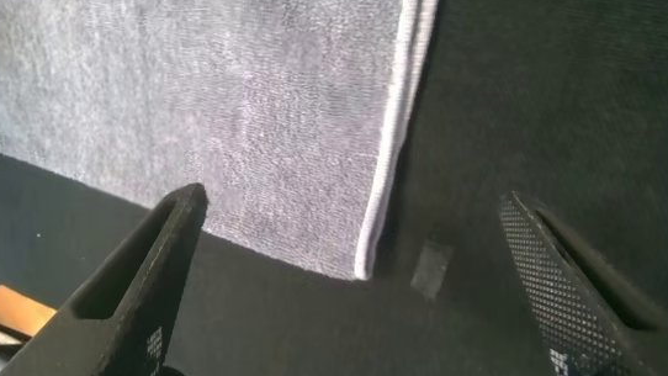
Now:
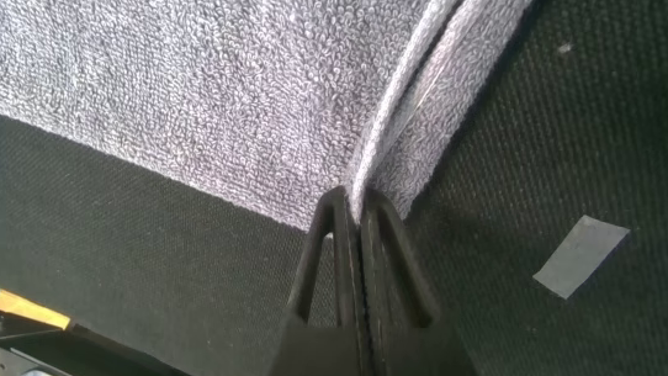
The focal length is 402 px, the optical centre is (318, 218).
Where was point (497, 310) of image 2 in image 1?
[395, 308]
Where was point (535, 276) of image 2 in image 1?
[411, 283]
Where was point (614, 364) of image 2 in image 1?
[476, 347]
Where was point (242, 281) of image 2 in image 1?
[239, 298]
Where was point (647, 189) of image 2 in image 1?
[453, 220]
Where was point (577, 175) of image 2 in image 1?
[416, 214]
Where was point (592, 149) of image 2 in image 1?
[419, 198]
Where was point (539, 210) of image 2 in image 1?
[402, 236]
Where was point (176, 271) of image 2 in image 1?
[197, 294]
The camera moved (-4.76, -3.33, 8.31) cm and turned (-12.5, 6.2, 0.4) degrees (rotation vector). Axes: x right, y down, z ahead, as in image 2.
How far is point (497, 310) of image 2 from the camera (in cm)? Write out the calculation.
Match in image 1: (395, 308)
Lens distortion: small
Corrected for the turn = (395, 308) rotated by (12.5, -6.2, -0.4) degrees = (349, 218)
Shift in x = 349 - 497 = -148 px
Pixels from centre = 349 - 318 = 31 px
Depth = (focal length · move right - pixels from centre · move ahead) / shift = (402 · (-4.76) - 31 · 8.31) / (-148) = (-1913.52 - 257.61) / (-148) = -2171.13 / (-148) = 14.7 cm
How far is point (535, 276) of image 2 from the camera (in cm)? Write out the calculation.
Match in image 1: (411, 283)
Lens distortion: small
Corrected for the turn = (411, 283) rotated by (12.5, -6.2, -0.4) degrees = (365, 194)
Shift in x = 365 - 535 = -170 px
Pixels from centre = 365 - 318 = 47 px
Depth = (focal length · move right - pixels from centre · move ahead) / shift = (402 · (-4.76) - 47 · 8.31) / (-170) = (-1913.52 - 390.57) / (-170) = -2304.09 / (-170) = 13.6 cm
